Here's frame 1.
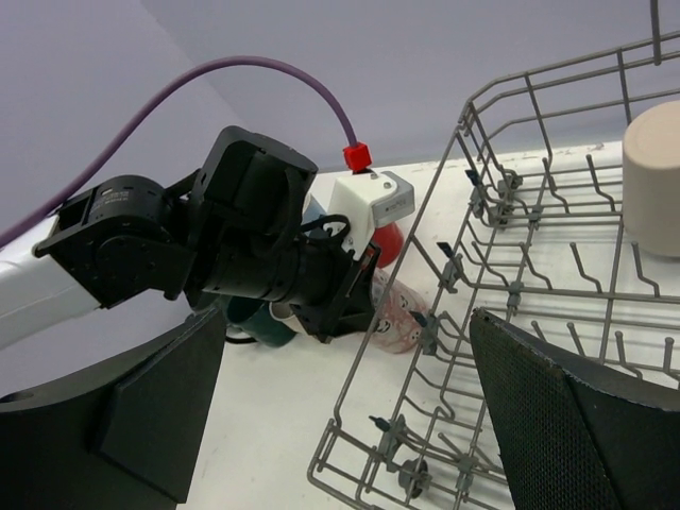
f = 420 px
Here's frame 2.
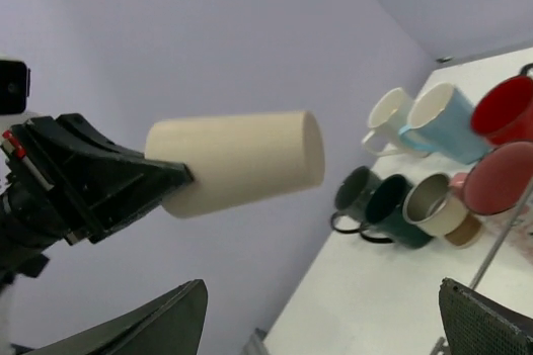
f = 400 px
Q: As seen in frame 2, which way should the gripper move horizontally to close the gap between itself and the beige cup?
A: Right
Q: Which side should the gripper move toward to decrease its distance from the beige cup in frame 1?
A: Right
